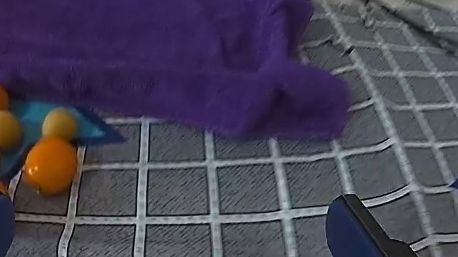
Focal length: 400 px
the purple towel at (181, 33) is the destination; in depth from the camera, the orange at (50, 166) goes farther
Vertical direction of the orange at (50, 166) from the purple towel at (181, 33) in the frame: down
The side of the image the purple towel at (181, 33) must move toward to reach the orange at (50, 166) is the left.
